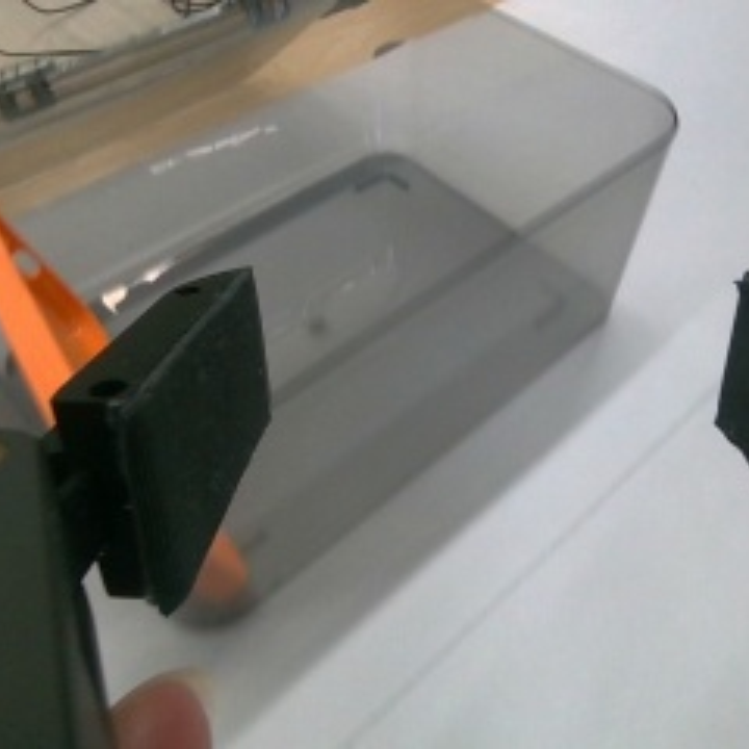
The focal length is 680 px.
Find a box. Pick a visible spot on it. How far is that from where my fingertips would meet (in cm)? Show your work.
Where the fingertips would meet: at (478, 345), depth ~ 10.8 cm
Box: at (422, 182), depth ~ 36.0 cm
Ahead = object depth - fingertip depth = 36.0 - 10.8 = 25.2 cm
Right of the fingertips ~ -1.9 cm
Down from the fingertips ~ -9.8 cm
Total distance = sqrt(ahead**2 + right**2 + down**2) = sqrt(25.2**2 + (-1.9)**2 + (-9.8)**2) = 27.1 cm
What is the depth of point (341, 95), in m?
0.35
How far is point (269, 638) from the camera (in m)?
0.22
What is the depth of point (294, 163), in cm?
36.3
